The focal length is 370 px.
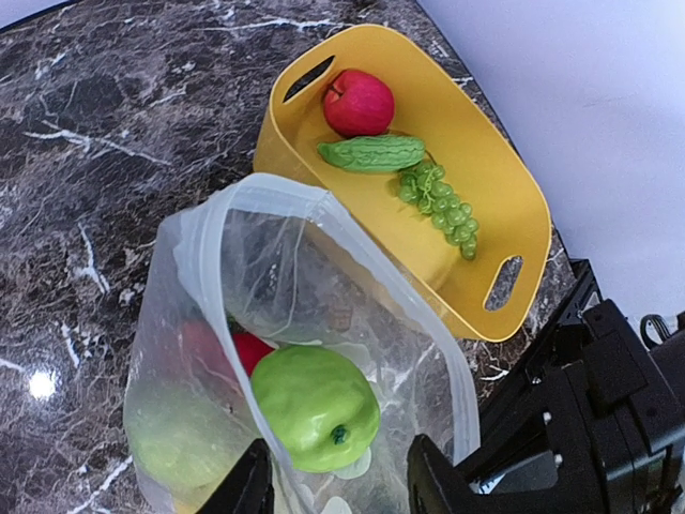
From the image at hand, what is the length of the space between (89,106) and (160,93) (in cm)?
7.8

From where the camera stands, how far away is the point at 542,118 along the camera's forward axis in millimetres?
558

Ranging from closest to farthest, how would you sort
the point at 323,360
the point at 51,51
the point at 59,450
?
the point at 323,360 < the point at 59,450 < the point at 51,51

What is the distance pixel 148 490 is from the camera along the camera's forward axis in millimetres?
245

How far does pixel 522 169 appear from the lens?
36.8 cm

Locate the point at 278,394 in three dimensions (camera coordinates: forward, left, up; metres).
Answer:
(0.182, 0.028, -0.071)

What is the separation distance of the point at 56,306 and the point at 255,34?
379 millimetres

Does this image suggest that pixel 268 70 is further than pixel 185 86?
Yes

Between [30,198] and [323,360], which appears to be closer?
[323,360]

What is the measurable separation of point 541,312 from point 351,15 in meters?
0.543

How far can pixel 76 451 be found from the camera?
0.239 metres

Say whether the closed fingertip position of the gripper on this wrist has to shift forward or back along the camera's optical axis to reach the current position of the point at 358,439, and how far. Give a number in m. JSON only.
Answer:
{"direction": "forward", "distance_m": 0.090}

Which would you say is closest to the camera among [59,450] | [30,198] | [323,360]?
[323,360]

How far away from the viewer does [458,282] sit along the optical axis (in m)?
0.427

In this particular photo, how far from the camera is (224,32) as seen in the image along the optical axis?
1.237ft

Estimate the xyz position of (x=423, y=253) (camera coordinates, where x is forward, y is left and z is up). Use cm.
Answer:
(42.7, -10.6, 0.7)

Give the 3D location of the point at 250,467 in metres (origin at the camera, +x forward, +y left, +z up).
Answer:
(0.075, 0.019, -0.049)

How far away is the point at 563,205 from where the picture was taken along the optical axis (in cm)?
60.3

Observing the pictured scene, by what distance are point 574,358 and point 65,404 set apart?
24.83 inches

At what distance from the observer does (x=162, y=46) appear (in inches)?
13.41

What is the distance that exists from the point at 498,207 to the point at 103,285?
439 millimetres

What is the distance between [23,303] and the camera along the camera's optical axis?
245mm

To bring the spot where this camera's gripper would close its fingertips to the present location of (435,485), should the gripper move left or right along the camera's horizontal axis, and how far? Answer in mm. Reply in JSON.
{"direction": "right", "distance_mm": 20}

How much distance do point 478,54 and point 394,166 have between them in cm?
39.7

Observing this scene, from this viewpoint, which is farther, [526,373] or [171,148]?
[526,373]

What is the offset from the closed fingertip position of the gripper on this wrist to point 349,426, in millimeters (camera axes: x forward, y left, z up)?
(89, -6, -35)

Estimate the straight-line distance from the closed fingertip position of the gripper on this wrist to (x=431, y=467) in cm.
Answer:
2.9
